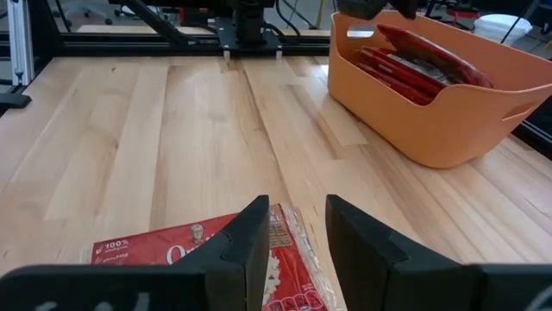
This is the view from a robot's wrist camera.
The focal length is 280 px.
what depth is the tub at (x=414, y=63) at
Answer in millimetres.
383 mm.
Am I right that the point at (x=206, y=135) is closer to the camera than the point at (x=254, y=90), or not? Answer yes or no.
Yes.
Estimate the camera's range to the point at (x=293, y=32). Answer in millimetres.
619 mm.
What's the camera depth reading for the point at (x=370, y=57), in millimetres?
439 mm.
